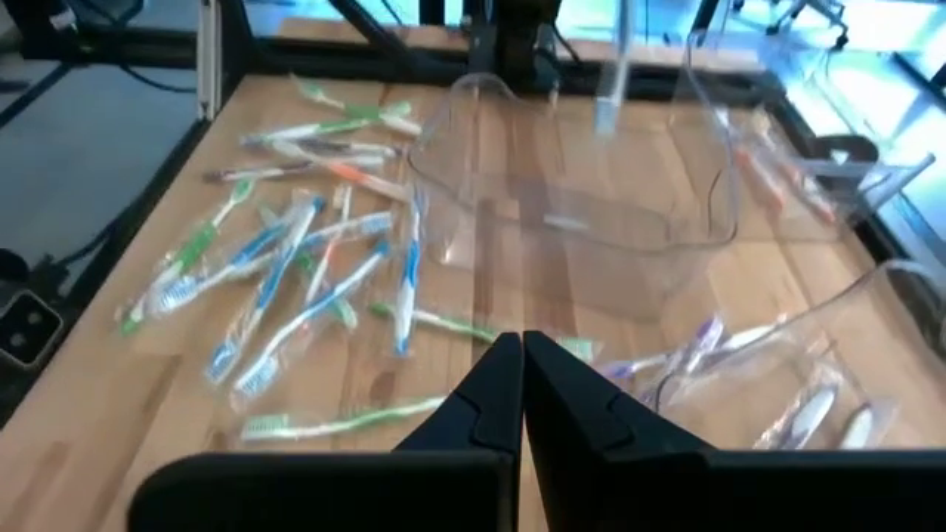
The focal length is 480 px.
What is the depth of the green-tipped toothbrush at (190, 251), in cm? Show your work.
Real size: about 18.1 cm
Edges: (122, 333), (250, 180)
Size in the image = sqrt((250 - 122)^2 + (333 - 180)^2) = 199 px
Depth = focal length * real size / size in the image = 480 * 18.1 / 199 = 43.7 cm
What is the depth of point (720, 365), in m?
0.38
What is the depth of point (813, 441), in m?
0.34
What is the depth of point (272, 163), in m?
0.50
